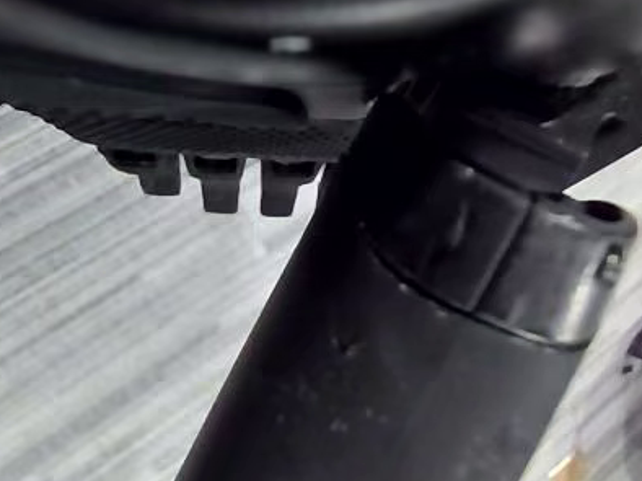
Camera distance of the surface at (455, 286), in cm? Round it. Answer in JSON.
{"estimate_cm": 7}
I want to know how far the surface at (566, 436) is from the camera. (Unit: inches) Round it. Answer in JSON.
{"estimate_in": 47}
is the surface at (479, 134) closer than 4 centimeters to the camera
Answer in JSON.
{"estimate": false}
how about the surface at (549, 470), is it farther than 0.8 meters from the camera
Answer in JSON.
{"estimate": true}
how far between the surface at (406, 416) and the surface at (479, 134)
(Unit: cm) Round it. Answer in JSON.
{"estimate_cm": 4}
